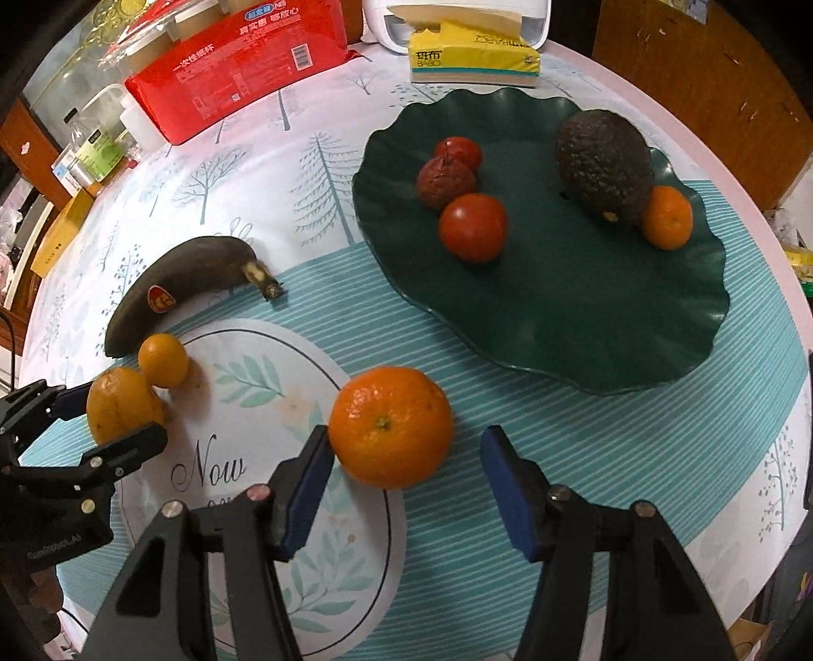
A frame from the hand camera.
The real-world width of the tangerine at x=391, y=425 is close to 1.7 inches.
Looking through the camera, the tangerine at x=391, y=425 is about 3.8 inches away.
